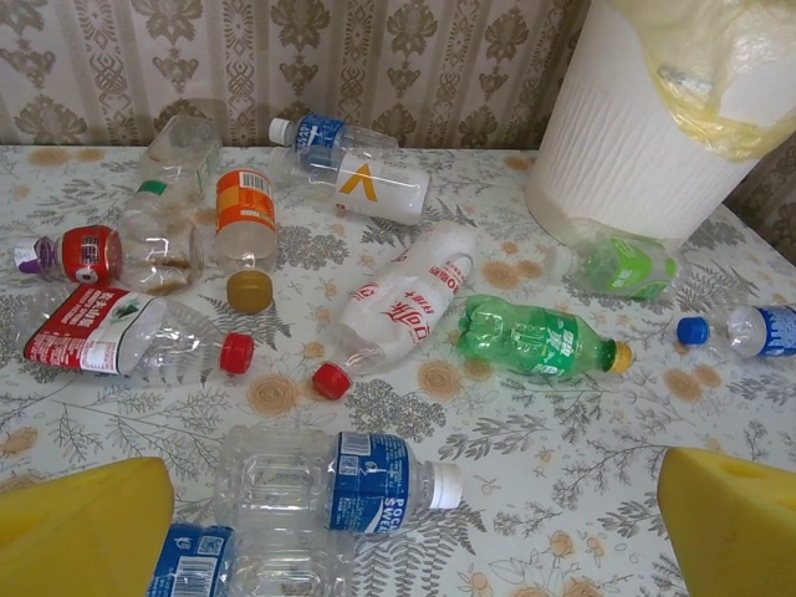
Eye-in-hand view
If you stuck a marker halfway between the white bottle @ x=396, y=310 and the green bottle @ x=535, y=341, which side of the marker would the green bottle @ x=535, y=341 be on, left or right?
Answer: right
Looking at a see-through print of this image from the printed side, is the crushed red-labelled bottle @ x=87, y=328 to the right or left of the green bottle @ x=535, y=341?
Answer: left
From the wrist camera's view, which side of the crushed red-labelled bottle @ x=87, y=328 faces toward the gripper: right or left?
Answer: right
